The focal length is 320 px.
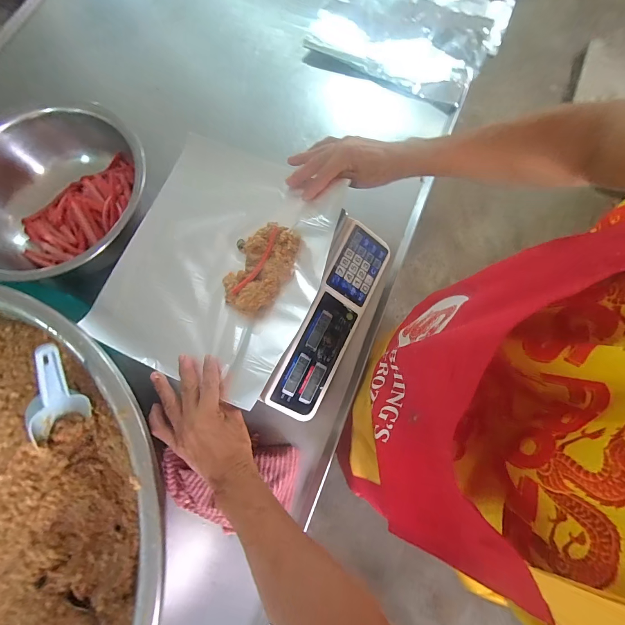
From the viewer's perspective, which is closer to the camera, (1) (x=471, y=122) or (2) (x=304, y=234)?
(2) (x=304, y=234)

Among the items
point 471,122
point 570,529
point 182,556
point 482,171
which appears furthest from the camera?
point 471,122

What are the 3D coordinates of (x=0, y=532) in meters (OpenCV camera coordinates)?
(-0.374, 0.263, 0.383)

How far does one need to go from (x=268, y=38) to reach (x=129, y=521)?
0.962m

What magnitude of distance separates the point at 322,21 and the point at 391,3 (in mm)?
152

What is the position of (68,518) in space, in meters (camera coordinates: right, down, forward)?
(-0.303, 0.255, 0.397)

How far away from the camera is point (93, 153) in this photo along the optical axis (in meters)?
0.618

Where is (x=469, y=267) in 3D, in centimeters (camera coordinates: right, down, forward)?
(71.1, -20.5, 145.0)

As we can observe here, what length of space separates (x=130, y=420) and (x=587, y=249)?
0.437m

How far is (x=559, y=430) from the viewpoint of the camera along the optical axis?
0.172 m

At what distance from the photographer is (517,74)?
1.626 metres

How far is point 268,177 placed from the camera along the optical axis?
49.8 centimetres

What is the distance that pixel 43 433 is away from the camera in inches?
16.17

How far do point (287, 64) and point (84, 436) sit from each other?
32.05 inches

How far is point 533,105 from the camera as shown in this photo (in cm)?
158.5

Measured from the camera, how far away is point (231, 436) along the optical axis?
1.258 ft

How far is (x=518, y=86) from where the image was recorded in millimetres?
1604

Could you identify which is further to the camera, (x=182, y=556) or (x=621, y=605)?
(x=182, y=556)

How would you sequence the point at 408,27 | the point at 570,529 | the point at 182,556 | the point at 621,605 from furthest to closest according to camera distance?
the point at 408,27 > the point at 182,556 > the point at 570,529 > the point at 621,605

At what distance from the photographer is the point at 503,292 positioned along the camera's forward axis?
0.262m

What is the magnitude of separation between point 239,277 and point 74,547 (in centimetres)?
39.0

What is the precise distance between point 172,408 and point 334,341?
0.247m

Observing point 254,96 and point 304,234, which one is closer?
point 304,234
